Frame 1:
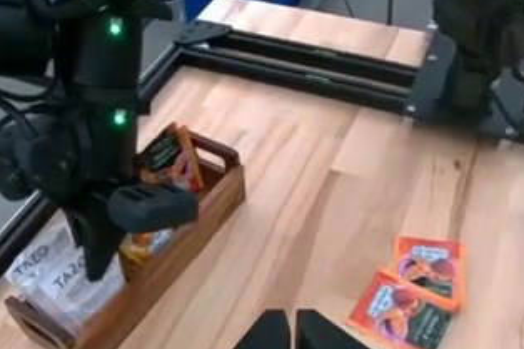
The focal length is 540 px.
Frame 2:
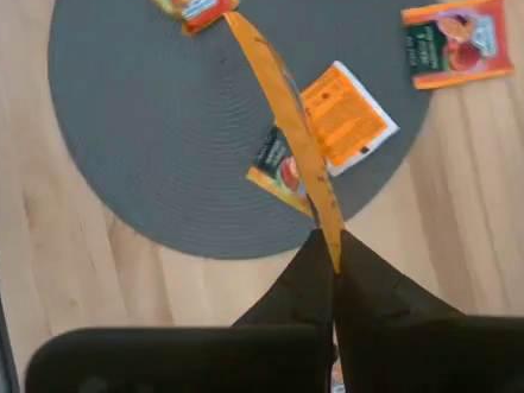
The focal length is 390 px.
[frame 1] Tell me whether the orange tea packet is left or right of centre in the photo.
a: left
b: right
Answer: b
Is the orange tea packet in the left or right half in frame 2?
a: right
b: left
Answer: a
